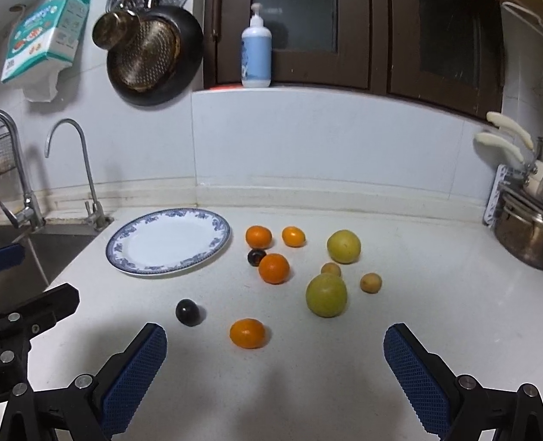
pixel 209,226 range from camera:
45.4 centimeters.
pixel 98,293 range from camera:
29.6 centimeters.
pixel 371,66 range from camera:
46.8 centimeters.
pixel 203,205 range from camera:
55.6 centimeters.
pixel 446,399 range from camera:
5.2 centimeters.
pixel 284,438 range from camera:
15.2 centimeters.
